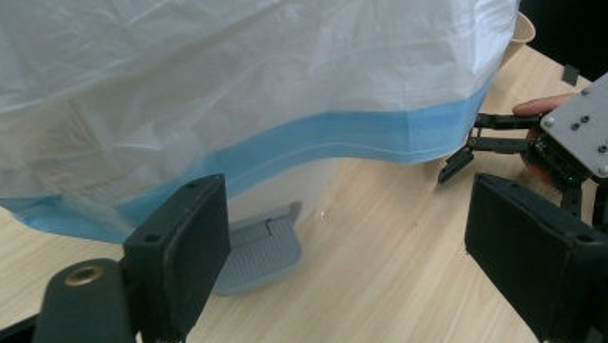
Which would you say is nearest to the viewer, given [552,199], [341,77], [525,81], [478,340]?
[341,77]

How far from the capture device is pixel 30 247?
24.2cm

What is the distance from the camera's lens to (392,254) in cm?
28.3

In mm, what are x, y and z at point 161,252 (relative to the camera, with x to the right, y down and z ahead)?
(-26, 15, 63)

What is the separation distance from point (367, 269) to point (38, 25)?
0.834ft

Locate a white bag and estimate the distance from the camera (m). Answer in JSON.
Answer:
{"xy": [238, 71], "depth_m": 0.087}

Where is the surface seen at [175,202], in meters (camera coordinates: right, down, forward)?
(-0.030, 0.007, 0.080)

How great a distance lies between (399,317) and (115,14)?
0.260 m

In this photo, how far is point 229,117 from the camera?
0.329 feet

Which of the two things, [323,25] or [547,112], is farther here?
[547,112]

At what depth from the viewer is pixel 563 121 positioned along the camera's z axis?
9.37 inches

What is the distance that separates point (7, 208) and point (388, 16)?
0.142 m

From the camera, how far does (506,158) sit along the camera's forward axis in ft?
1.201

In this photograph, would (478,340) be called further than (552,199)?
No

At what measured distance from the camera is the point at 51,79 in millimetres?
71

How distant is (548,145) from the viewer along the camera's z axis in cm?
26.8

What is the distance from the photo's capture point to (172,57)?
0.074 meters
